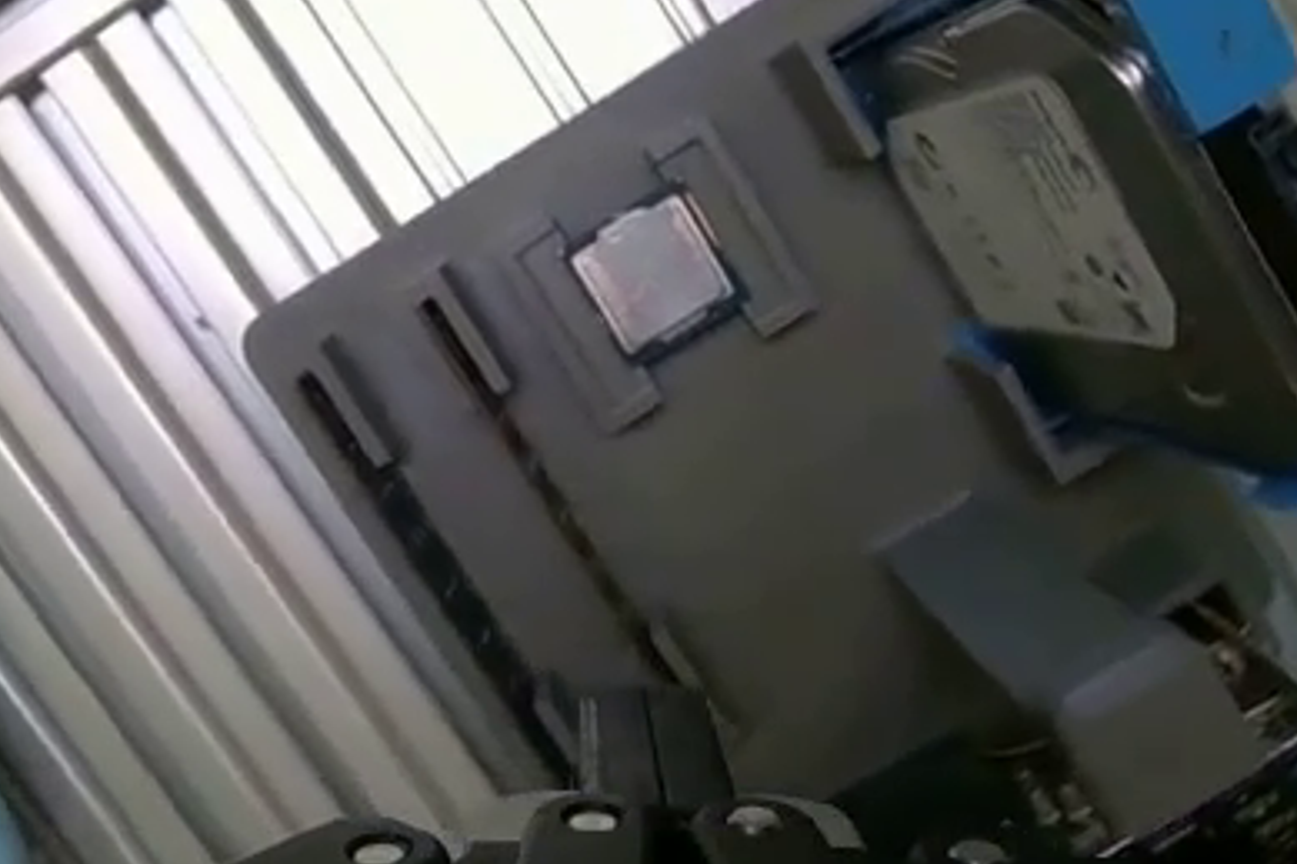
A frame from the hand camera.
Operator: From the camera's view, the hard drive is on which side of the square chip at pixel column 648, row 271: right or left? Answer in JSON.
Robot: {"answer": "right"}
Operator: Going to the hard drive after the square chip at pixel column 648, row 271, would the gripper head left or right? Answer in JSON.
Robot: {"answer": "right"}
